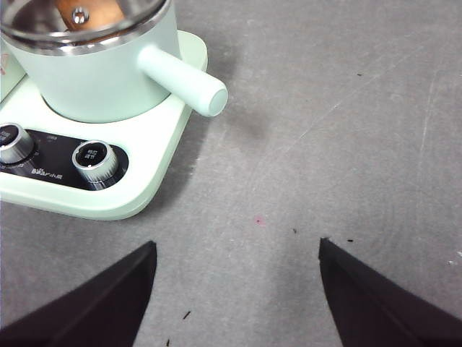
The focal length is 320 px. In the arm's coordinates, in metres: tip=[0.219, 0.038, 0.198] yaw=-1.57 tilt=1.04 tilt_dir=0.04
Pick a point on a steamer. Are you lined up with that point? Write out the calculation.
Steamer: pixel (100, 72)
Spot straight below the gripper: below the picture
Gap right in the picture ≈ -0.120 m
Gap up in the picture ≈ 0.186 m
Picture right, in the arm's axes = (cos(yaw), sin(yaw)) = (cos(-1.57), sin(-1.57)) = (0.001, -1.000)
Picture up, in the arm's axes = (-sin(yaw), cos(yaw)) = (1.000, 0.001)
Move = gap right × picture right + gap up × picture up = -0.120 × (0.001, -1.000) + 0.186 × (1.000, 0.001) = (0.186, 0.120) m
Target = tip + move = (0.219, 0.038) + (0.186, 0.120) = (0.405, 0.158) m
Distance to move = √(0.186² + 0.120²) = 0.221 m
Lined up (within 0.02 m)? 0.221 ≥ 0.02, so no
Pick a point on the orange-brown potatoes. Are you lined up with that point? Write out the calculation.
Orange-brown potatoes: pixel (100, 11)
Spot straight below the gripper: below the picture
Gap right in the picture ≈ -0.112 m
Gap up in the picture ≈ 0.213 m
Picture right, in the arm's axes = (cos(yaw), sin(yaw)) = (cos(-1.57), sin(-1.57)) = (0.001, -1.000)
Picture up, in the arm's axes = (-sin(yaw), cos(yaw)) = (1.000, 0.001)
Move = gap right × picture right + gap up × picture up = -0.112 × (0.001, -1.000) + 0.213 × (1.000, 0.001) = (0.213, 0.112) m
Target = tip + move = (0.219, 0.038) + (0.213, 0.112) = (0.432, 0.150) m
Distance to move = √(0.213² + 0.112²) = 0.241 m
Lined up (within 0.02 m)? 0.241 ≥ 0.02, so no
